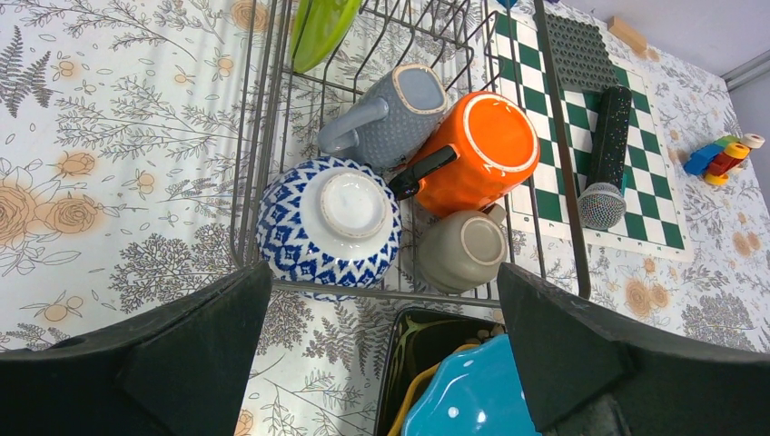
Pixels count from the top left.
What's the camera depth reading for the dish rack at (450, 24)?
roughly 493 millimeters
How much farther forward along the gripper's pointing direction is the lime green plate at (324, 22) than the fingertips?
roughly 236 millimeters
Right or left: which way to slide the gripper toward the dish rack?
right
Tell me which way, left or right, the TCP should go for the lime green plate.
left
